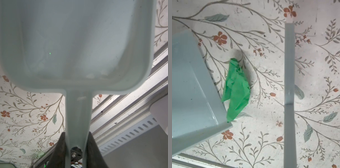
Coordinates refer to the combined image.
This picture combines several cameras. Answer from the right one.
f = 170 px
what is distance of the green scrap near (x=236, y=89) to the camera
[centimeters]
22.8 cm
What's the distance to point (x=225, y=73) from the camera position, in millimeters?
238 mm
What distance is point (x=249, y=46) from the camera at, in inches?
8.6 in
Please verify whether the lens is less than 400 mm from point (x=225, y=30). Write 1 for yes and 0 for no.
1
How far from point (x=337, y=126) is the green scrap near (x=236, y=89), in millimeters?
152 mm
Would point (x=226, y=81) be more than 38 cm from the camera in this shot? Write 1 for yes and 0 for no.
0
